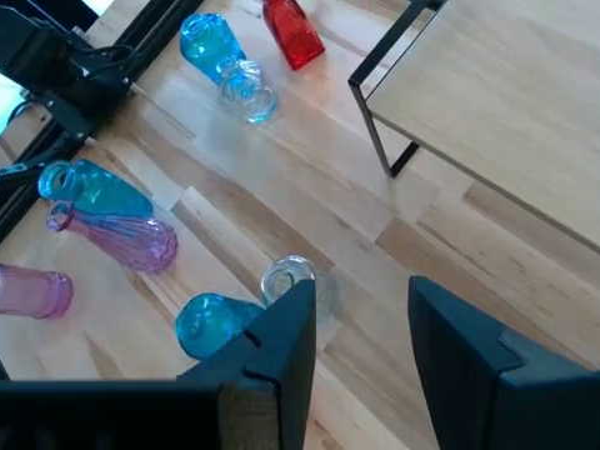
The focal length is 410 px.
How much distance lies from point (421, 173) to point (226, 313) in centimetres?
25.2

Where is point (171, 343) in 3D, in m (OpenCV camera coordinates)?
(-0.153, 0.142, 0.495)

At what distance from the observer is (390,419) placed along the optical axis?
0.382 meters

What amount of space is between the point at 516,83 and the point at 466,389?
0.908ft

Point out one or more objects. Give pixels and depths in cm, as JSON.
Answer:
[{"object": "shelf", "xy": [566, 138], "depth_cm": 25.6}]

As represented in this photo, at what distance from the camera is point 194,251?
521mm

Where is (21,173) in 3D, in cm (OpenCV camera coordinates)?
(-40.8, -7.6, 61.6)

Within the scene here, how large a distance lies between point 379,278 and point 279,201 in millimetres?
155

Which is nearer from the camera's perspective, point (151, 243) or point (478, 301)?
point (478, 301)

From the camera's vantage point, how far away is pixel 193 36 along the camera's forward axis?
50.4 cm

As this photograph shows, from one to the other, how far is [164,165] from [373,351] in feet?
1.254

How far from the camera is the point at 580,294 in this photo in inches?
13.83

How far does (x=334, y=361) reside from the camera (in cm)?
41.7

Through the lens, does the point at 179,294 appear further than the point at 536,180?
Yes

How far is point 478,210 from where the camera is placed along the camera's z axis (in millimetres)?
406

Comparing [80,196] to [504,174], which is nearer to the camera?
[504,174]

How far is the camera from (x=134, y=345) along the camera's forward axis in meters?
0.513

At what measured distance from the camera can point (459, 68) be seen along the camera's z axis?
0.299 meters
